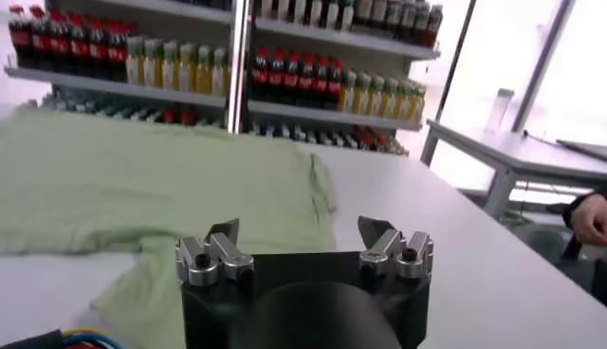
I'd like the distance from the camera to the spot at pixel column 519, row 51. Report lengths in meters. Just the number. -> 2.162
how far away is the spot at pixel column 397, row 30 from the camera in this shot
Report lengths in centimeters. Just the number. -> 150.8
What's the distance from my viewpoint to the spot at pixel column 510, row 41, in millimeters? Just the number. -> 2123
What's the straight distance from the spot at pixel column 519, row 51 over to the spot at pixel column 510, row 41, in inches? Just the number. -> 4.3
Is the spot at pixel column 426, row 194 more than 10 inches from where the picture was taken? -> Yes
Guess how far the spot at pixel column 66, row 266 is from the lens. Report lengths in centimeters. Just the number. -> 27.1
